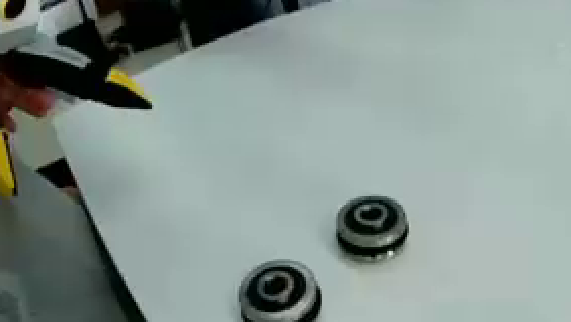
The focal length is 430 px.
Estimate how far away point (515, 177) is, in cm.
27.1
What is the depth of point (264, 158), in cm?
33.8
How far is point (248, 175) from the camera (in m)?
0.325
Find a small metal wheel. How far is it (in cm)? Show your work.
Pixel: (280, 298)
Edges: (239, 299), (320, 299)
Apparent size = 320 − 239 = 81 px
Real size ≈ 4.3 cm
Distance = focal length × real size / apparent size = 430 × 4.3 / 81 = 22.8 cm
